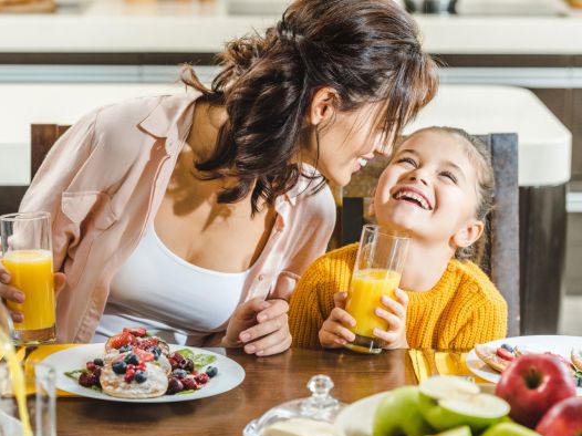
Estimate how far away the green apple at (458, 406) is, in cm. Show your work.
Endpoints: (420, 404), (508, 403)
Real span ≈ 8.8 cm
Span in the image = sqrt((508 - 420)^2 + (404 - 403)^2) = 88 px
Focal length ≈ 1040 px
Depth = focal length * real span / span in the image = 1040 * 8.8 / 88 = 104.0 cm
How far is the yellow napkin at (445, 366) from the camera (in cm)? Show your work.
Endpoints: (405, 353), (484, 382)
Real span ≈ 13.0 cm
Span in the image = sqrt((484 - 405)^2 + (382 - 353)^2) = 84 px
Depth = focal length * real span / span in the image = 1040 * 13.0 / 84 = 161.0 cm
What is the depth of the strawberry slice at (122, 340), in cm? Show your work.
Endpoints: (110, 348), (132, 333)
Real span ≈ 3.9 cm
Span in the image = sqrt((132 - 110)^2 + (348 - 333)^2) = 27 px
Depth = focal length * real span / span in the image = 1040 * 3.9 / 27 = 150.2 cm
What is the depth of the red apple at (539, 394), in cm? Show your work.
Endpoints: (509, 415), (569, 368)
Real span ≈ 8.3 cm
Span in the image = sqrt((569 - 509)^2 + (415 - 368)^2) = 76 px
Depth = focal length * real span / span in the image = 1040 * 8.3 / 76 = 113.6 cm
